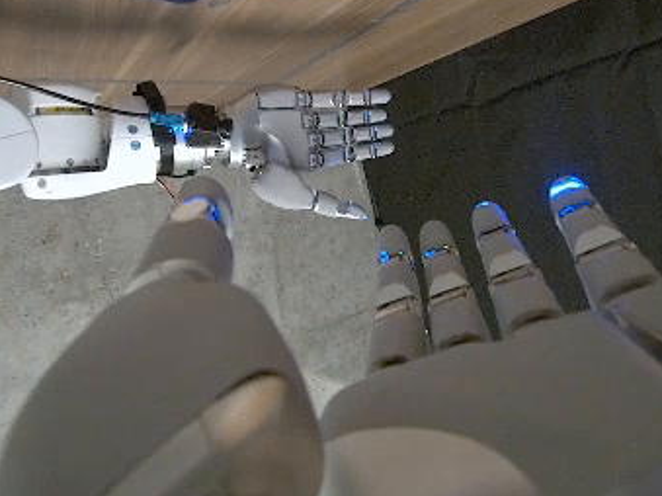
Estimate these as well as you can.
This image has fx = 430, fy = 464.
Q: What's the distance from my viewpoint to the spot at pixel <231, 18>, in millimetres? A rough figure will do.
A: 473 millimeters or so.
Q: What distance is the spot at pixel <217, 153> from the camera at, in millimetres? A rough figure will do.
A: 427 millimeters, roughly.
Q: What's the camera's distance to the spot at pixel <329, 278>, in millimetres? A rough figure will do.
A: Approximately 1126 millimeters.
Q: The spot at pixel <2, 155> and the spot at pixel <94, 81>: which is further from the camera?
A: That would be the spot at pixel <94, 81>.
